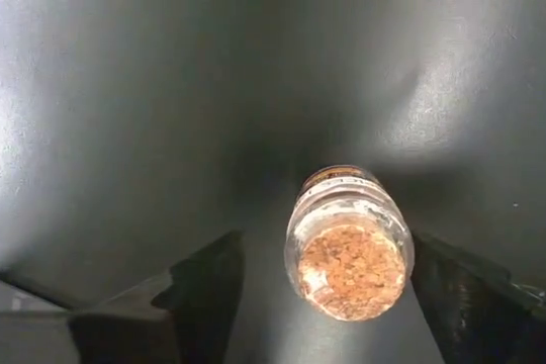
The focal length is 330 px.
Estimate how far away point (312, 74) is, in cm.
13.6
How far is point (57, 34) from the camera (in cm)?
14.0
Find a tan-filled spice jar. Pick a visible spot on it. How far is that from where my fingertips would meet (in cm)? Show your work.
Where the fingertips would meet: pixel (327, 242), depth ≈ 11.0 cm
Tan-filled spice jar: pixel (349, 244), depth ≈ 8.8 cm
Forward = object depth − fingertip depth = 8.8 − 11.0 = -2.2 cm
Right of the fingertips ≈ 0.4 cm
Down from the fingertips ≈ -0.3 cm
Total distance = √(forward² + right² + down²) = √((-2.2)² + 0.4² + (-0.3)²) = 2.3 cm
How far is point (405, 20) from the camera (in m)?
0.128
